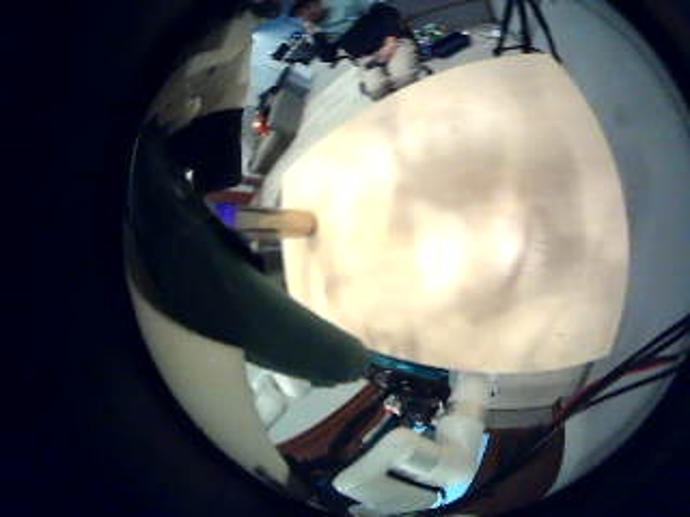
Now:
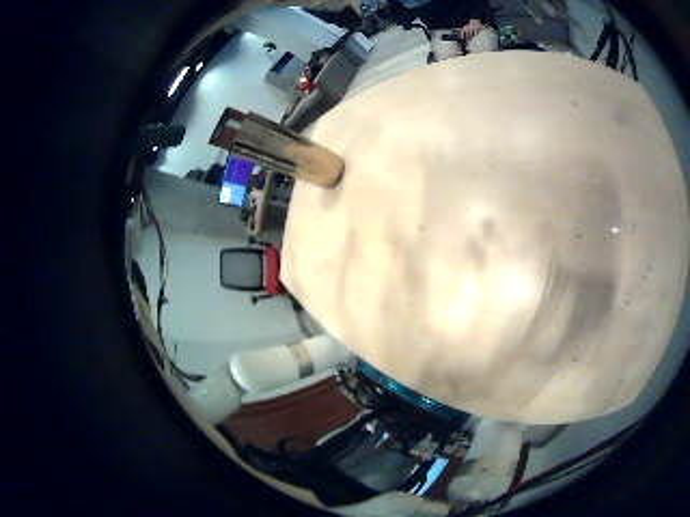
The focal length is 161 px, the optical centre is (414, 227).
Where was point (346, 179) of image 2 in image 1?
[321, 224]
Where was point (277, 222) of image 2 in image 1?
[273, 266]
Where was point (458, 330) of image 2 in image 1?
[407, 308]
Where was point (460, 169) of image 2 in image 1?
[383, 210]
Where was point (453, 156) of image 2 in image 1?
[378, 201]
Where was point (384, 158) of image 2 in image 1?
[340, 209]
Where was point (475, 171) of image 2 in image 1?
[391, 210]
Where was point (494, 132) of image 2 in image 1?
[399, 178]
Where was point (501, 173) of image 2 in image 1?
[406, 208]
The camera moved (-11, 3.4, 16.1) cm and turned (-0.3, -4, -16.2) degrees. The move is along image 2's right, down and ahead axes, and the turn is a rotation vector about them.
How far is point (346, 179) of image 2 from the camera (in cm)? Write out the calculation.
In image 1: (321, 224)
Lens distortion: too large to triangulate
Estimated depth ~ 39.3 cm
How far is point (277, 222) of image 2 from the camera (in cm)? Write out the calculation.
In image 1: (273, 266)
Lens distortion: too large to triangulate
Estimated depth ~ 180.6 cm
